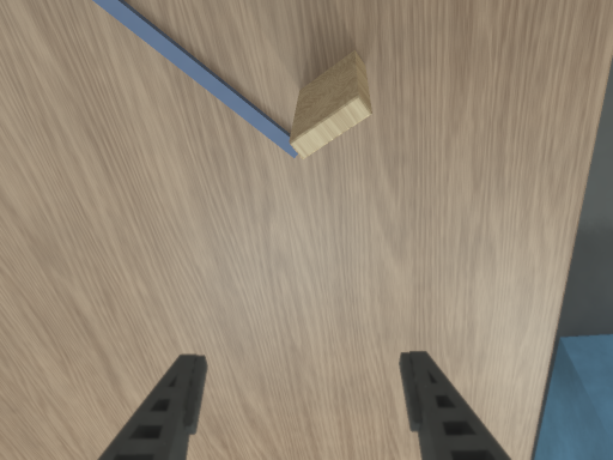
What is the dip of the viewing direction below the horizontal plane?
55 degrees

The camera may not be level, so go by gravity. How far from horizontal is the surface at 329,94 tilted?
90 degrees

